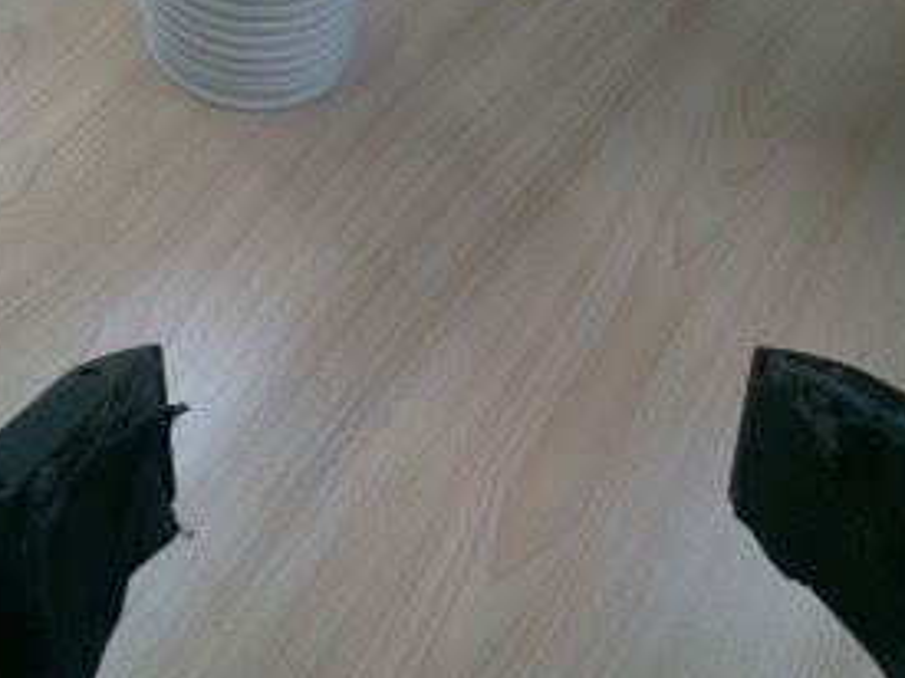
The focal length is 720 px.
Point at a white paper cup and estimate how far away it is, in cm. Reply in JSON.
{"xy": [248, 37], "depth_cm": 21.1}
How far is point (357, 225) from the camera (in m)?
0.228
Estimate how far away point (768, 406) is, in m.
0.079
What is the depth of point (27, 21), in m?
0.236
